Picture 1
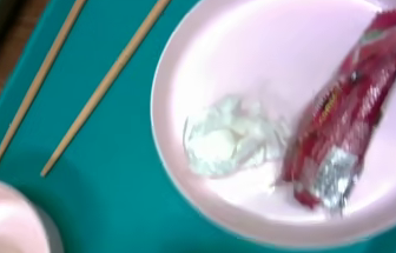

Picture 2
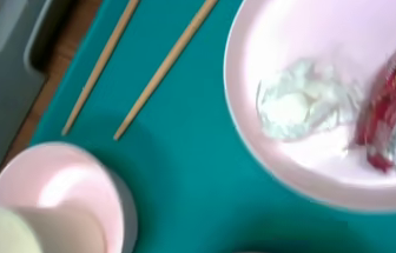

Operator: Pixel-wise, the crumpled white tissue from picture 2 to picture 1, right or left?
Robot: left
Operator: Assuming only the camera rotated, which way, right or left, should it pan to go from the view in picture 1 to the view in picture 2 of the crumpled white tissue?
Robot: left
